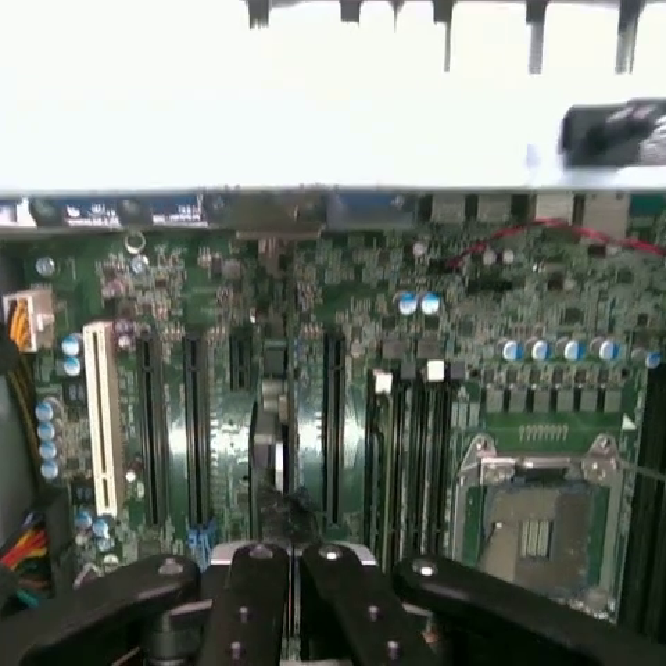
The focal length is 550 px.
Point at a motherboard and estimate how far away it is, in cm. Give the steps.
Location: (410, 380)
Edges: (38, 405), (645, 405)
Apparent size = 645 - 38 = 607 px
Physical size ≈ 27.3 cm
Distance from the camera = focal length * physical size / apparent size = 550 * 27.3 / 607 = 24.7 cm
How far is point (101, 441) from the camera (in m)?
0.242
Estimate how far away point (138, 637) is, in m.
0.093
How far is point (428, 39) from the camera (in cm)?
23.6
